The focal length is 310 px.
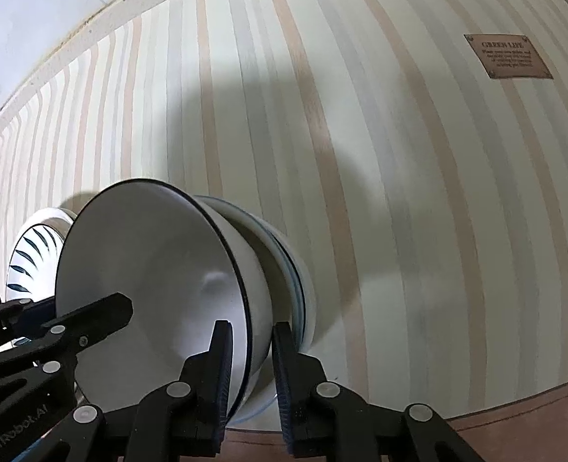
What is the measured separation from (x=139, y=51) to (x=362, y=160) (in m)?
0.289

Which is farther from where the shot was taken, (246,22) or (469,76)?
(246,22)

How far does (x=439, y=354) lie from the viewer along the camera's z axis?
0.554 ft

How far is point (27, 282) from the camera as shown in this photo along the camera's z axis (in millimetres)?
257

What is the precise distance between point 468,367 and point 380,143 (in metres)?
0.162

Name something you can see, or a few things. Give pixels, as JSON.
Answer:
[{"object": "brown label", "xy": [507, 57]}]

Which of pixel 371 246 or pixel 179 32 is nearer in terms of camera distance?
pixel 371 246

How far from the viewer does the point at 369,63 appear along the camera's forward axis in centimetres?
20.8

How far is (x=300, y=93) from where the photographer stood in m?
0.221

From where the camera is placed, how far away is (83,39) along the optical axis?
305mm

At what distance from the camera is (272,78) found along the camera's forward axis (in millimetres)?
230

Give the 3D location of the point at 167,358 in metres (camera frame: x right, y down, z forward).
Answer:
(-0.067, 0.074, 0.158)

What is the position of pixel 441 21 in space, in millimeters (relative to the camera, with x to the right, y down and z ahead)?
(142, -183, 194)

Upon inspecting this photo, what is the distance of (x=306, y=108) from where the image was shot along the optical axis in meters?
0.218

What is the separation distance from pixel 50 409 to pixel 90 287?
7.6 cm

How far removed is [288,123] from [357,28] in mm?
112

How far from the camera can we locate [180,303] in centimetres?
15.7

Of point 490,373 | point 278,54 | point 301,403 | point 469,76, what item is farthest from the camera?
point 278,54
